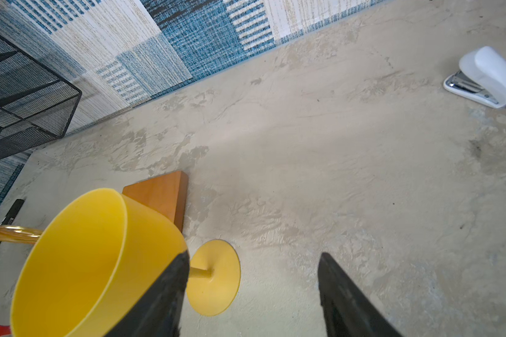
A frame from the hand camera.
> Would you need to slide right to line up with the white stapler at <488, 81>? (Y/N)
Y
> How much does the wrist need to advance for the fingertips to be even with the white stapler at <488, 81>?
The forward distance from the fingertips along the gripper's axis to the white stapler at <488, 81> is 6.2 inches.
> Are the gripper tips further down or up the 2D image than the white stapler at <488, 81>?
The gripper tips are further down in the 2D image.
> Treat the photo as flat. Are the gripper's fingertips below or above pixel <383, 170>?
In the photo, the gripper's fingertips are below pixel <383, 170>.
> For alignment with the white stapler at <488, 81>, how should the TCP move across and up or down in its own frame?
The in-plane displacement from the gripper axis to the white stapler at <488, 81> amounts to 9.7 inches right and 2.0 inches up.
